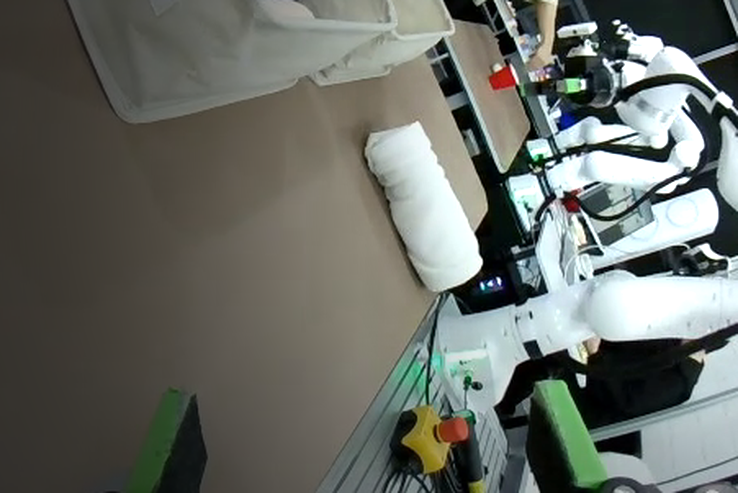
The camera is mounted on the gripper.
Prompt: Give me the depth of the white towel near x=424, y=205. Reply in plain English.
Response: The white towel near x=424, y=205 sits about 71.1 cm away.

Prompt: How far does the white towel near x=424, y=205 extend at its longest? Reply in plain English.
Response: I'd say 21.1 cm.

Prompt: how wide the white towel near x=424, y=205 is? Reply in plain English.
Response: My estimate is 8.1 cm.

